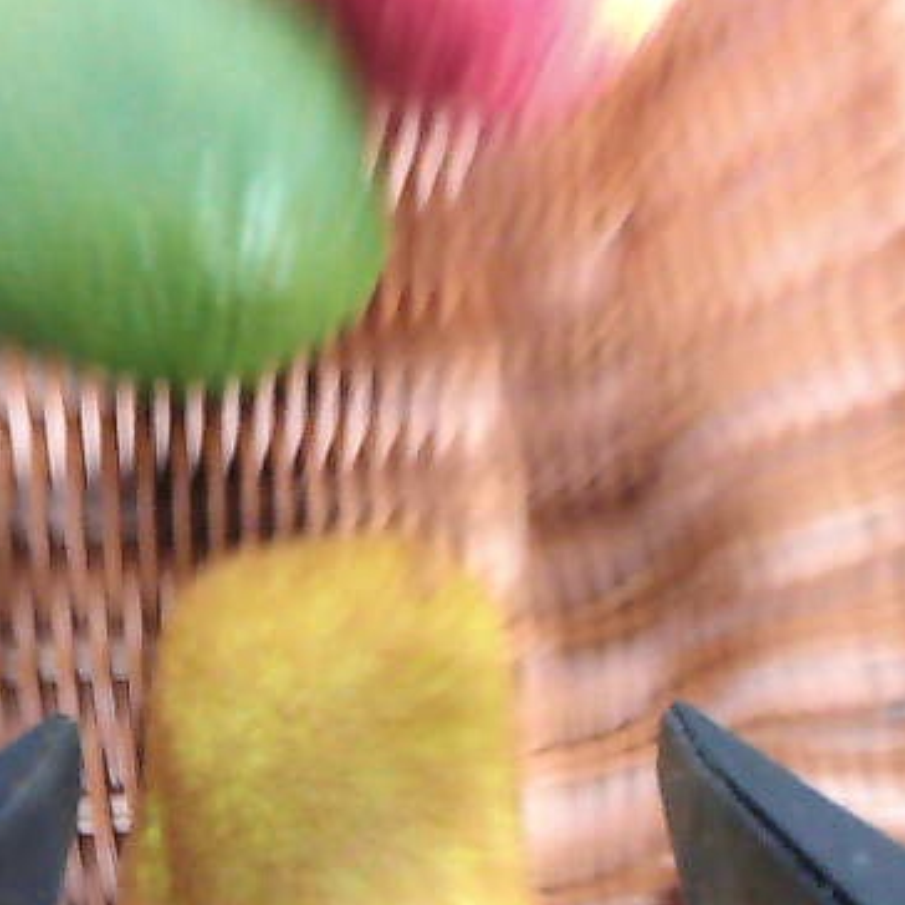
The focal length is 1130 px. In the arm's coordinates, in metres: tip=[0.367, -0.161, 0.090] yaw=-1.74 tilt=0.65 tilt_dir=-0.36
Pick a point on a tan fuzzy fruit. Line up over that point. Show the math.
Tan fuzzy fruit: pixel (334, 809)
Where the gripper would land: (361, 749)
Gap right in the picture ≈ -0.003 m
Gap up in the picture ≈ -0.007 m
Picture right, in the arm's axes = (cos(yaw), sin(yaw)) = (cos(-1.74), sin(-1.74)) = (-0.168, -0.986)
Picture up, in the arm's axes = (-sin(yaw), cos(yaw)) = (0.986, -0.168)
Move = gap right × picture right + gap up × picture up = -0.003 × (-0.168, -0.986) + (-0.007) × (0.986, -0.168) = (-0.006, 0.004) m
Goal = tip + move = (0.367, -0.161) + (-0.006, 0.004) = (0.361, -0.157) m
Distance to move = √((-0.006)² + 0.004²) = 0.007 m
Already lined up (within 0.02 m)? 0.007 < 0.02, so yes
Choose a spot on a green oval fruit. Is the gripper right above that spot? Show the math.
Green oval fruit: pixel (83, 147)
Where the gripper would land: (361, 749)
Gap right in the picture ≈ -0.035 m
Gap up in the picture ≈ 0.071 m
Picture right, in the arm's axes = (cos(yaw), sin(yaw)) = (cos(-1.74), sin(-1.74)) = (-0.168, -0.986)
Picture up, in the arm's axes = (-sin(yaw), cos(yaw)) = (0.986, -0.168)
Move = gap right × picture right + gap up × picture up = -0.035 × (-0.168, -0.986) + 0.071 × (0.986, -0.168) = (0.076, 0.023) m
Goal = tip + move = (0.367, -0.161) + (0.076, 0.023) = (0.443, -0.138) m
Distance to move = √(0.076² + 0.023²) = 0.079 m
Lined up (within 0.02 m)? 0.079 ≥ 0.02, so no
